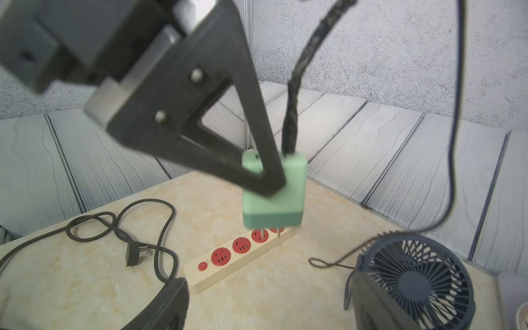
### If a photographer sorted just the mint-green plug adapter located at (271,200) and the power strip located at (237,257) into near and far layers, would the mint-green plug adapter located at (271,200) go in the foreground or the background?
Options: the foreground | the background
the foreground

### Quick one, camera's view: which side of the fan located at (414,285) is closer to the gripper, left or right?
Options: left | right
left

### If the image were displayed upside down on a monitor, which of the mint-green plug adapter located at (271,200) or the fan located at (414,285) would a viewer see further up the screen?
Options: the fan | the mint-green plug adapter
the fan

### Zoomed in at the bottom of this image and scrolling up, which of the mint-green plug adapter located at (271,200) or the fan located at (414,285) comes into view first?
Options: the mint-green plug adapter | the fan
the fan

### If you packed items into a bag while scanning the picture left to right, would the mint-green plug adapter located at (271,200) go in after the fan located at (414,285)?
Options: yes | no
no

